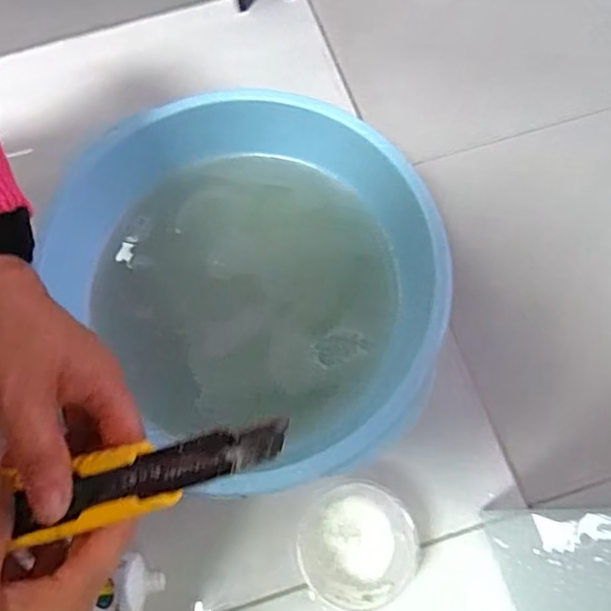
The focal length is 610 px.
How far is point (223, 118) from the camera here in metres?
0.49

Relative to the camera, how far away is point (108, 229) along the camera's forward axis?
503 mm

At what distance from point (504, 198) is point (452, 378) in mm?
191

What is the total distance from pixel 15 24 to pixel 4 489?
19.92 inches

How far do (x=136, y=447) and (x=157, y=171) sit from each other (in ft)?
0.91

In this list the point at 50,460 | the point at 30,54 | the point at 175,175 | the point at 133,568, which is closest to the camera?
the point at 50,460

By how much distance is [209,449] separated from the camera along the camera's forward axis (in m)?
0.28

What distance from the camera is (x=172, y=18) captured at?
0.61 meters

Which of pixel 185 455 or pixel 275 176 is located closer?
pixel 185 455

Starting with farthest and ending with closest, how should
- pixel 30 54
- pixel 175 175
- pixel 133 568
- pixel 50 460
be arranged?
pixel 30 54 > pixel 175 175 > pixel 133 568 > pixel 50 460

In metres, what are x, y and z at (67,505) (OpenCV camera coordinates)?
(-0.105, 0.086, 0.279)

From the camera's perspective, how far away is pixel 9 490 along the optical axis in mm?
298

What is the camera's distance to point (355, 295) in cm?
48.0

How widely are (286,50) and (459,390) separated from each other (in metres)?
0.38

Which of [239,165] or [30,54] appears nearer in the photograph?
[239,165]

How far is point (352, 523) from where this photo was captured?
18.30 inches

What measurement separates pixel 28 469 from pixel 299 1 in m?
0.54

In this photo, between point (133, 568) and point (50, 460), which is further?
point (133, 568)

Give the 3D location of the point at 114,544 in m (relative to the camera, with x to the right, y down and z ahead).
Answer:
(-0.091, 0.111, 0.305)

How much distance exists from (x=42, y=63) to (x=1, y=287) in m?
0.44

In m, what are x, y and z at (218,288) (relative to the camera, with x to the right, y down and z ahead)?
(-0.071, -0.016, 0.495)

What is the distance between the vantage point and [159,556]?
0.46 metres

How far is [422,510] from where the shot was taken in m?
0.47
